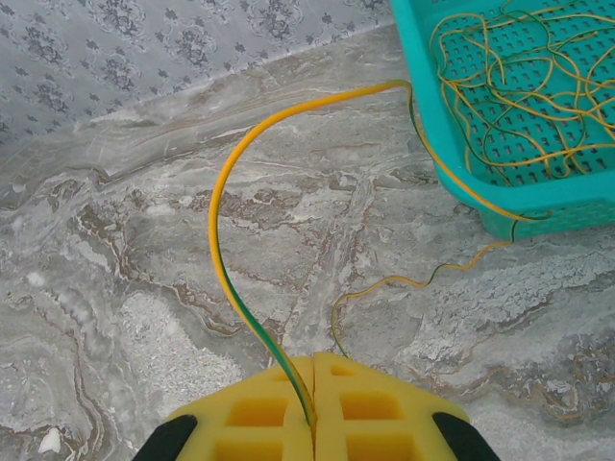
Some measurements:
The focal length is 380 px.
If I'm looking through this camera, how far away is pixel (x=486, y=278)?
Looking through the camera, pixel (x=486, y=278) is about 257 millimetres away.
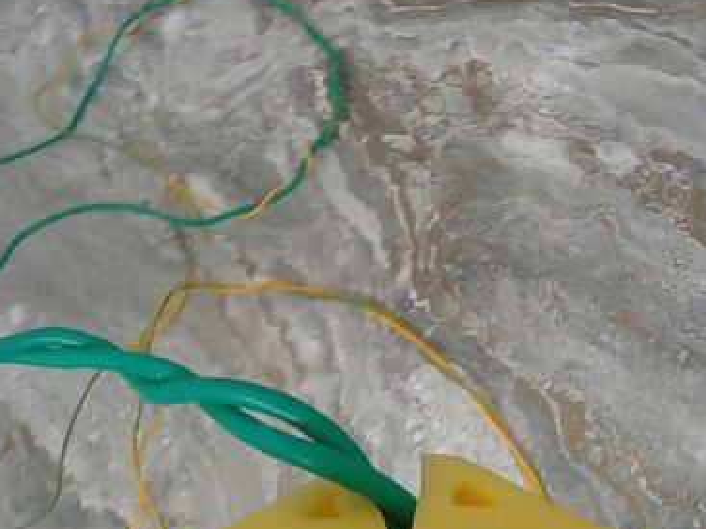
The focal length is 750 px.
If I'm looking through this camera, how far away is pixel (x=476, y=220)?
Looking through the camera, pixel (x=476, y=220) is about 305 millimetres away.
